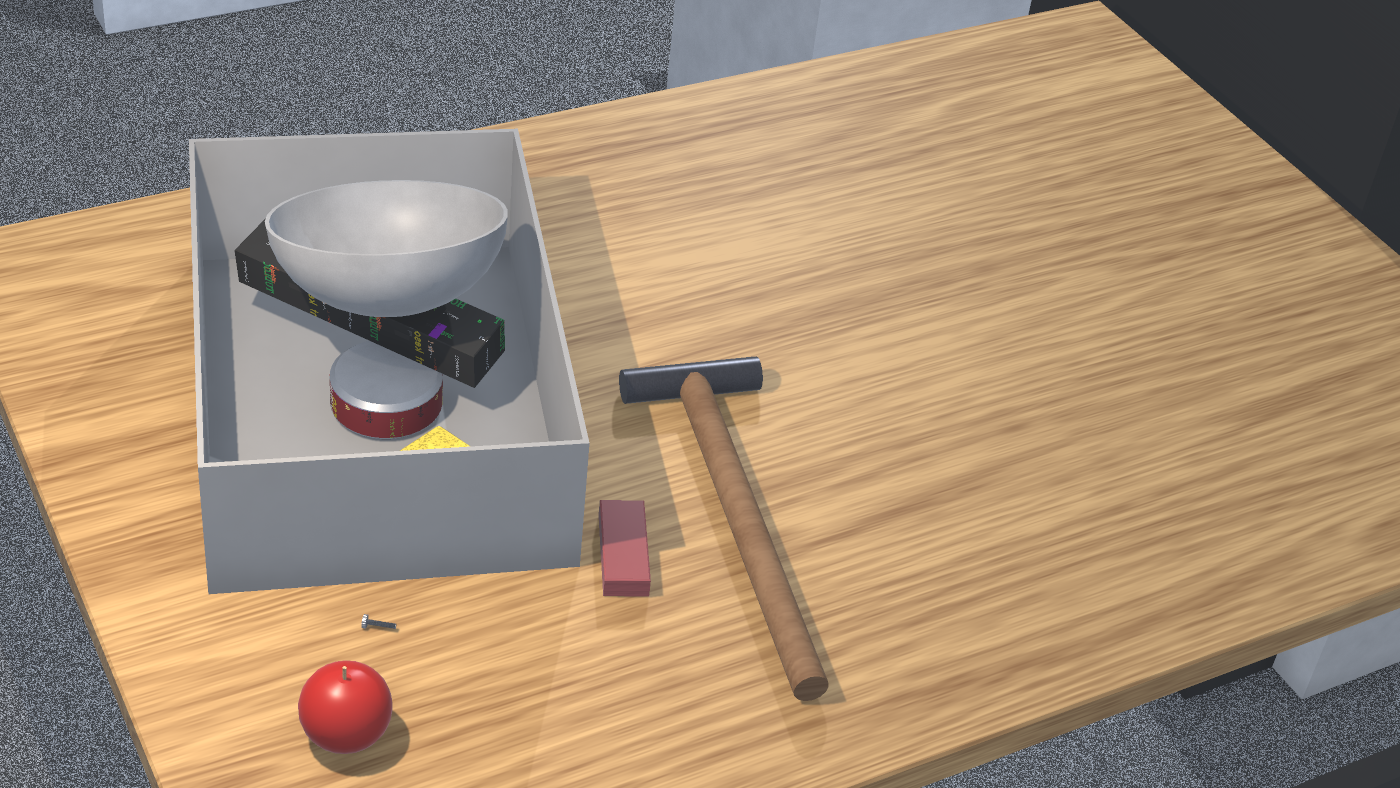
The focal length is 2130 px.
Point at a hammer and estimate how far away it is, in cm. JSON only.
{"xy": [736, 498], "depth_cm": 156.4}
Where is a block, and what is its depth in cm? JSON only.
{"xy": [624, 548], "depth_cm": 152.4}
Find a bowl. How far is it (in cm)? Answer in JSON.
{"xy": [387, 231], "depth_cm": 164.9}
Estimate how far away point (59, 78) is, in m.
3.214
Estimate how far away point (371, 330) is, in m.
1.625
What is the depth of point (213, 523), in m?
1.435
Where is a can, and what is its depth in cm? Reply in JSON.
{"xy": [383, 392], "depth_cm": 159.6}
